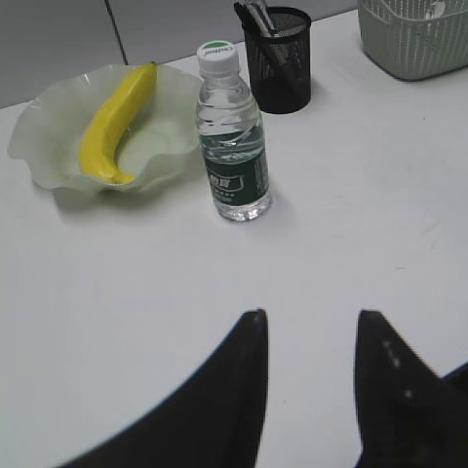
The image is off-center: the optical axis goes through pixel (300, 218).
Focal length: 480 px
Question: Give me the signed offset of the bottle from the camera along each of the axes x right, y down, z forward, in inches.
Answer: (-2.3, -3.0, 15.9)

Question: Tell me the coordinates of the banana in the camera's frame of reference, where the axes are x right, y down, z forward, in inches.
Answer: (-8.2, -4.6, 21.6)

